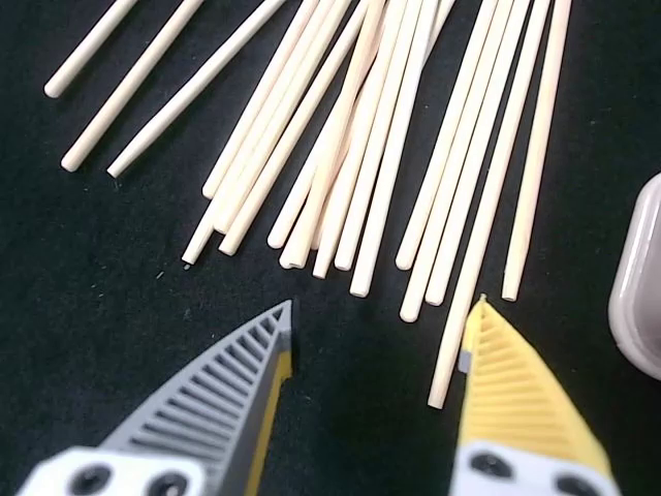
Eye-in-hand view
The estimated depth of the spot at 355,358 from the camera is 160 millimeters.
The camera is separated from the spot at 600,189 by 173 millimeters.
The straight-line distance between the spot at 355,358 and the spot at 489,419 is 78 millimeters.
